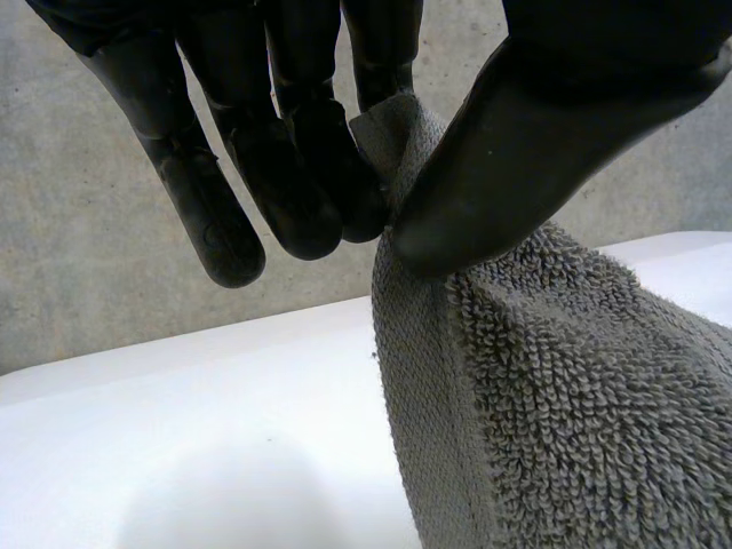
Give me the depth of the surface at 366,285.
72.3 cm.

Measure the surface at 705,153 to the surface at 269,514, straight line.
107.9 cm.

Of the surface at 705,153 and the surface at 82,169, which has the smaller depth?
The surface at 82,169.

